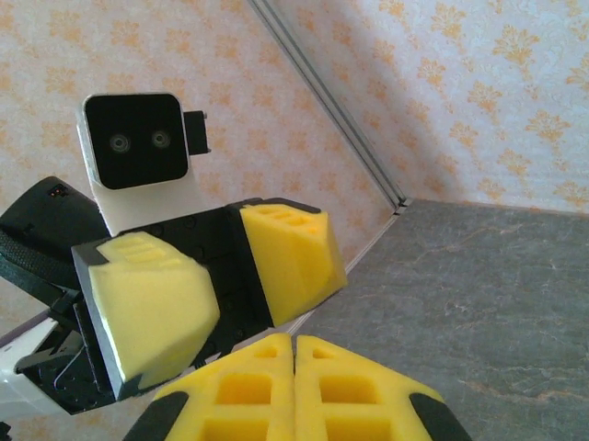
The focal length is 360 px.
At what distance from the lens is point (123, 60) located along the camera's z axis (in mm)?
662

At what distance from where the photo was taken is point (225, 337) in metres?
0.172

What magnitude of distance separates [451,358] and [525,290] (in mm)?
143

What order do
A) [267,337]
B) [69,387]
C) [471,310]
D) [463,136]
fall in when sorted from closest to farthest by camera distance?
[267,337] → [69,387] → [471,310] → [463,136]

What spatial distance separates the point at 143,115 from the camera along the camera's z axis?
0.535 feet

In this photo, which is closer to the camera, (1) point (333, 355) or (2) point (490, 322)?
(1) point (333, 355)

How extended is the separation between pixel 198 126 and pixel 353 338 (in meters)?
0.555

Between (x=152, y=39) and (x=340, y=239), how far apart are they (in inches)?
23.22

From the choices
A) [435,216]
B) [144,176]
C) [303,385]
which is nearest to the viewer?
[303,385]

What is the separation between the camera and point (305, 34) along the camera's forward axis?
2.414 ft

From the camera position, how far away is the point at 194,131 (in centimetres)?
18.7

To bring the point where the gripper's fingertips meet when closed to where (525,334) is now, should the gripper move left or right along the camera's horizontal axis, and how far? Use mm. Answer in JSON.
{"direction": "right", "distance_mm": 294}

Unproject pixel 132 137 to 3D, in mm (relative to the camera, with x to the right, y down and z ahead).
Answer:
(-75, -36, 162)

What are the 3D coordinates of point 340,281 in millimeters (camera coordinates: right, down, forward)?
(15, 23, 128)

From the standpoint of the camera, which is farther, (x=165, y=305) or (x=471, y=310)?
(x=471, y=310)

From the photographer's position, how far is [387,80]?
0.658m

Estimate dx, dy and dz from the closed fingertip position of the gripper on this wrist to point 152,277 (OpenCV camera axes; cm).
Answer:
(-4.1, -1.9, 0.7)

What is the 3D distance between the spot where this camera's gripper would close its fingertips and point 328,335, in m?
0.641

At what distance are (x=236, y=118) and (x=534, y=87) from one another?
0.528 metres

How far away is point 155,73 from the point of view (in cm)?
68.5

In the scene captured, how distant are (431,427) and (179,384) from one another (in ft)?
0.145

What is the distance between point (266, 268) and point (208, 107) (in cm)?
65.6

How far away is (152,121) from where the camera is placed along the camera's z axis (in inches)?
6.54

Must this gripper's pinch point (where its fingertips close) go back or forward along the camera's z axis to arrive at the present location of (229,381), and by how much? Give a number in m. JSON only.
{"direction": "back", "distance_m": 0.023}

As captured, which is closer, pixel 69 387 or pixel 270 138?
pixel 69 387

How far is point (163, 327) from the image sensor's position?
0.097 m

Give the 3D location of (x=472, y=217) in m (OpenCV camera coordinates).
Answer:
(0.337, 0.000, 0.691)
